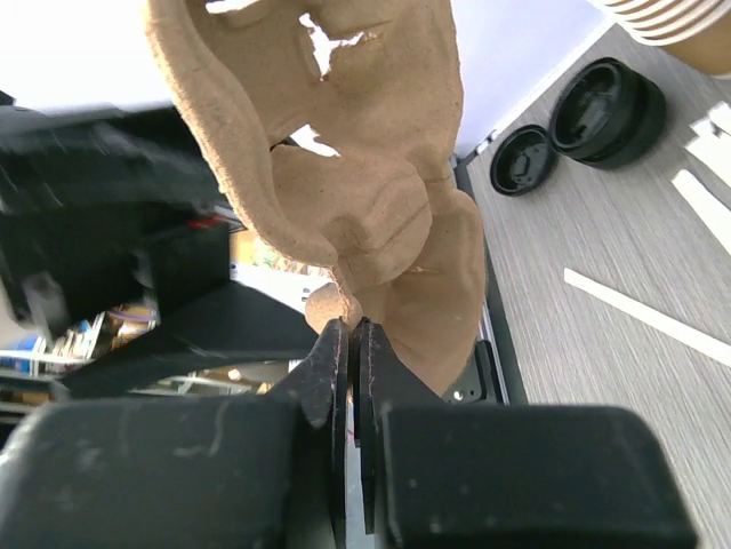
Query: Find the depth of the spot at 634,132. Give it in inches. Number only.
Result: 15
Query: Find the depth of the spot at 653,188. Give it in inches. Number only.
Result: 16
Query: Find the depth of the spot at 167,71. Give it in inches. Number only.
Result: 4
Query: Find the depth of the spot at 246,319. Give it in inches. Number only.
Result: 8
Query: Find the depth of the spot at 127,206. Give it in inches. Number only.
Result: 7
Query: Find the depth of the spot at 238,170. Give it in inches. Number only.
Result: 4
